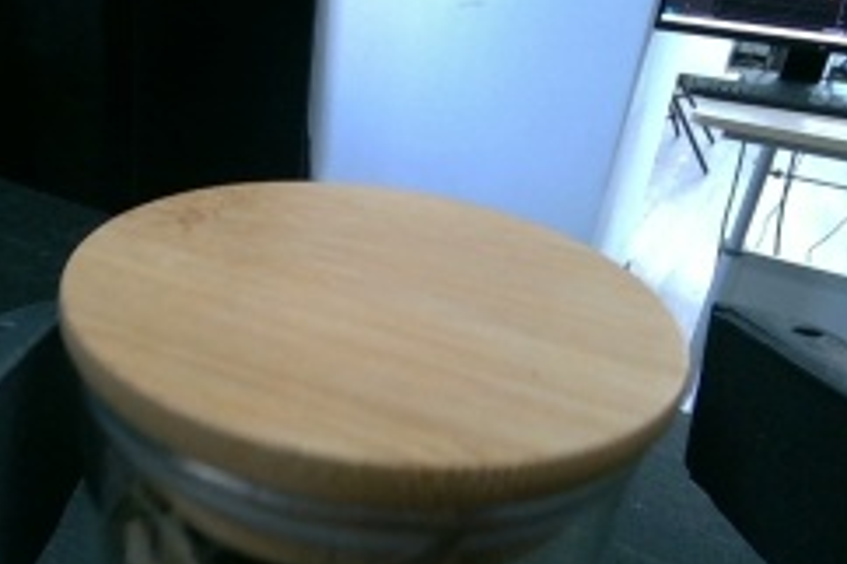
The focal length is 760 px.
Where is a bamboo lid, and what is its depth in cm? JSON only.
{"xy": [369, 345], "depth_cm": 6.4}
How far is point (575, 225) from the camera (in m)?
1.675
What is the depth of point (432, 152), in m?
1.765
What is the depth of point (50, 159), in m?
1.504
